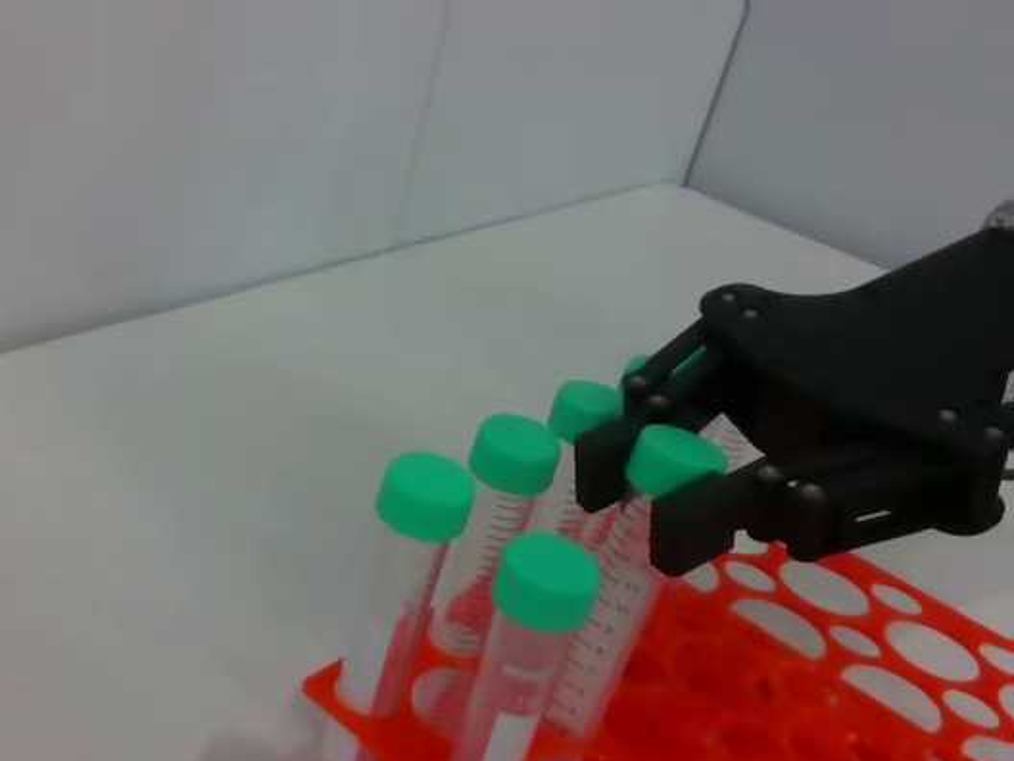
The direction from the green cap located at (546, 585) to the test tube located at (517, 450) in the image: down or up?
1: down
2: up
=> 2: up
In the robot's view, is the green cap located at (546, 585) wider than 4 centimeters?
1: No
2: Yes
=> 1: No
